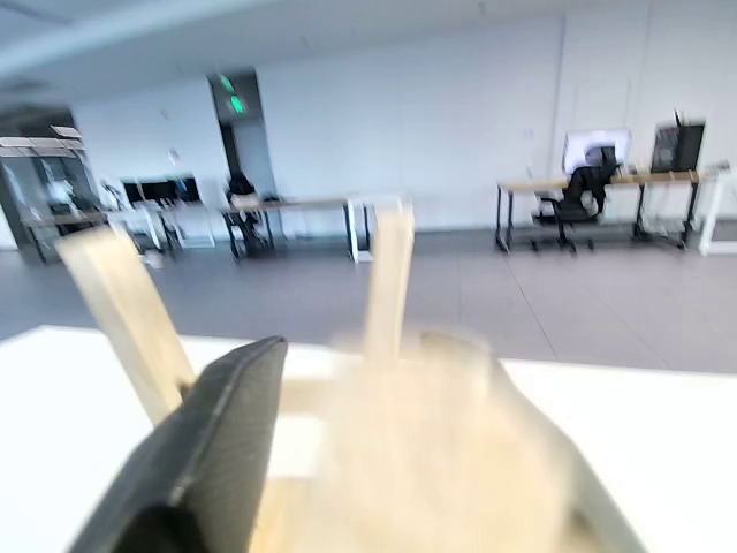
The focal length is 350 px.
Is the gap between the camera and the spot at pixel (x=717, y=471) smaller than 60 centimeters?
yes

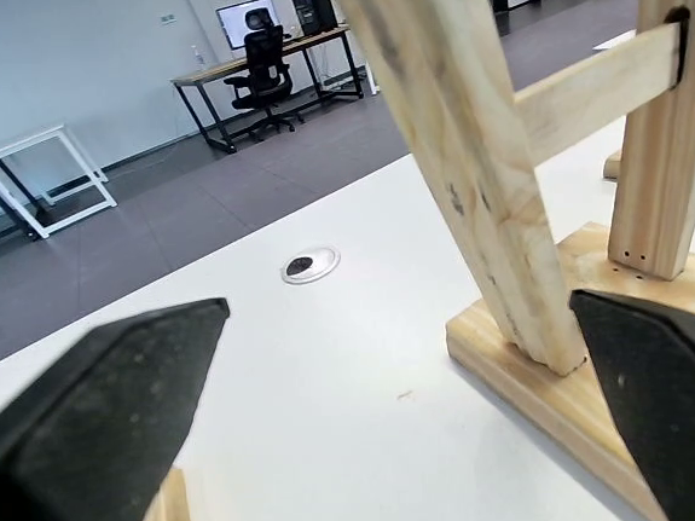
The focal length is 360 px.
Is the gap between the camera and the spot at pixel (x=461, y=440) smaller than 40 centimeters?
yes

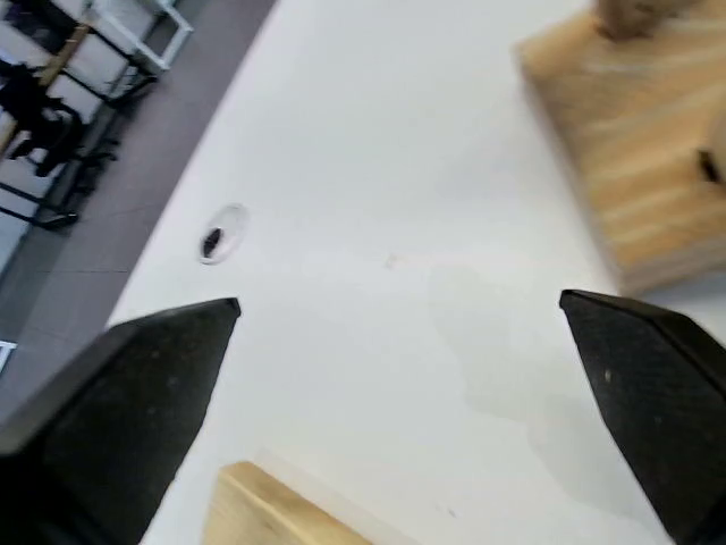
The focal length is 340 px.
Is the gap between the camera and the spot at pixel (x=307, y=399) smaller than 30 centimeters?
yes

